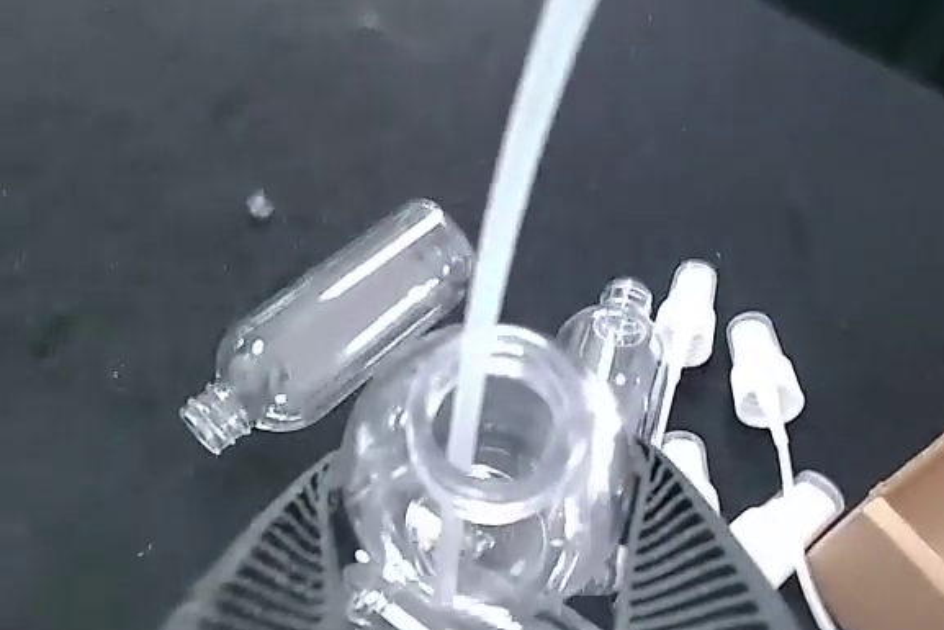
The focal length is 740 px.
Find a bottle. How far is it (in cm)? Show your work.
Position in the image: (296, 357)
Edges: (193, 433), (463, 234)
Size in the image = √((463 - 193)² + (433 - 234)²) = 335 px
Actual size ≈ 11.5 cm
Distance from the camera = focal length · actual size / size in the image = 740 · 11.5 / 335 = 25.4 cm
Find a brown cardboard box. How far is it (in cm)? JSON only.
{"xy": [933, 573], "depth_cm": 18.5}
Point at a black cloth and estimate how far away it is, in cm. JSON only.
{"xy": [175, 82], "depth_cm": 31.2}
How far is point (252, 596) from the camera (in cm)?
9.3
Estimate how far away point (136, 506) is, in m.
0.228
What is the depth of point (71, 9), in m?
0.322
